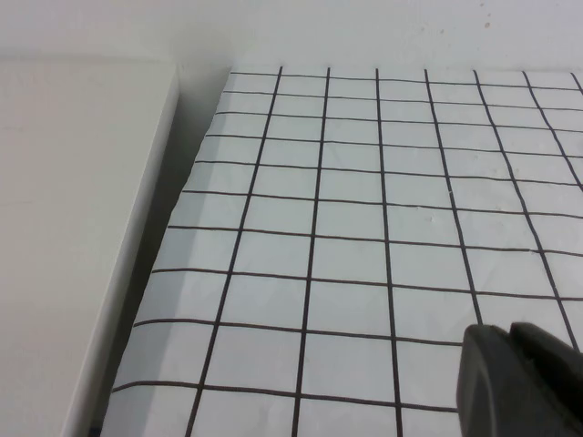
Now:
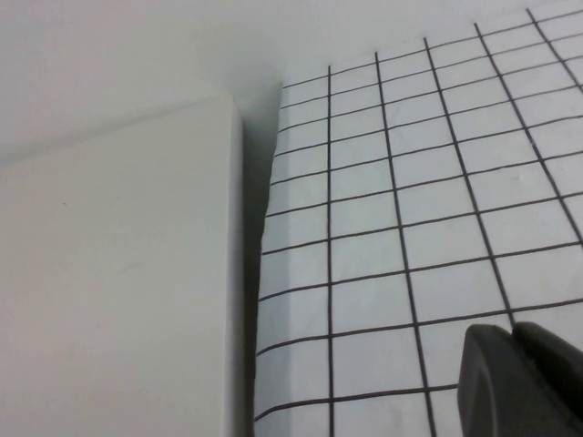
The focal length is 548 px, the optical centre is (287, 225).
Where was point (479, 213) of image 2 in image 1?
[388, 242]
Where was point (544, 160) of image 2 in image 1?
[457, 210]
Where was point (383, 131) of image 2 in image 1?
[318, 142]
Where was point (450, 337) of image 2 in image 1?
[333, 350]
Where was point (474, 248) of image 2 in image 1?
[375, 273]
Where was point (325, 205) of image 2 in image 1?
[245, 196]
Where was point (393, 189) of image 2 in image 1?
[314, 199]
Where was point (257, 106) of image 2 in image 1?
[200, 84]
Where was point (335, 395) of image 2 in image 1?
[206, 382]
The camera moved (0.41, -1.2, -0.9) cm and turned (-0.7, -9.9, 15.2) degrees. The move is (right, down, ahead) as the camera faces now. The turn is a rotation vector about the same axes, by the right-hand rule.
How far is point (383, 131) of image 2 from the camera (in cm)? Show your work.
In image 1: (318, 142)
Lens distortion: small
With the camera's turn undone = (318, 142) rotated by (0.7, 9.9, -15.2) degrees = (389, 115)
Disparity in y = 115 - 131 = -16 px
Pixels from centre = 115 - 225 = -110 px
Depth = (focal length * move down - pixels from centre * move ahead) / disparity = (548 * (-1.2) - (-110) * (-0.9)) / (-16) = (-657.6 - 99) / (-16) = -756.6 / (-16) = 47.3 cm
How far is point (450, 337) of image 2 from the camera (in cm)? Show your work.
In image 1: (333, 350)
Lens distortion: small
With the camera's turn undone = (333, 350) rotated by (0.7, 9.9, -15.2) degrees = (461, 318)
Disparity in y = 318 - 337 = -19 px
Pixels from centre = 318 - 225 = 93 px
Depth = (focal length * move down - pixels from centre * move ahead) / disparity = (548 * (-1.2) - 93 * (-0.9)) / (-19) = (-657.6 - (-83.7)) / (-19) = -573.9 / (-19) = 30.2 cm
